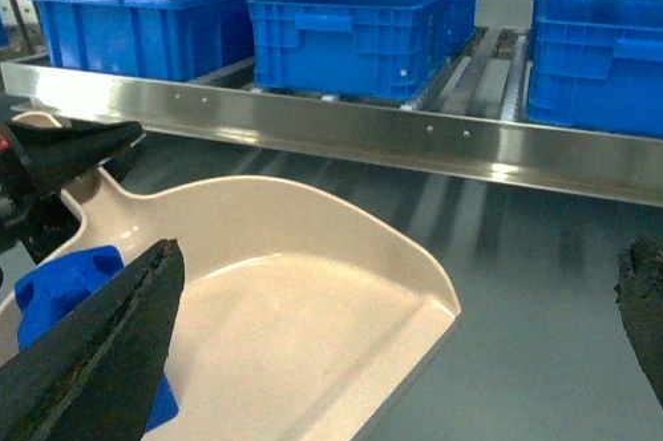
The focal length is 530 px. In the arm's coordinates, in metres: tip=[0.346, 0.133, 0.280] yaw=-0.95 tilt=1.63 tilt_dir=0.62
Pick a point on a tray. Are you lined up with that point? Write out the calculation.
Tray: pixel (312, 291)
Going straight down, the gripper lands: below the picture
Gap right in the picture ≈ -0.035 m
Gap up in the picture ≈ 0.166 m
Picture right, in the arm's axes = (cos(yaw), sin(yaw)) = (cos(-0.95), sin(-0.95)) = (0.582, -0.813)
Picture up, in the arm's axes = (-sin(yaw), cos(yaw)) = (0.813, 0.582)
Move = gap right × picture right + gap up × picture up = -0.035 × (0.582, -0.813) + 0.166 × (0.813, 0.582) = (0.115, 0.125) m
New position = tip + move = (0.346, 0.133) + (0.115, 0.125) = (0.461, 0.258) m
Length of the move = √(0.115² + 0.125²) = 0.170 m
Lined up (within 0.02 m)? 0.170 ≥ 0.02, so no
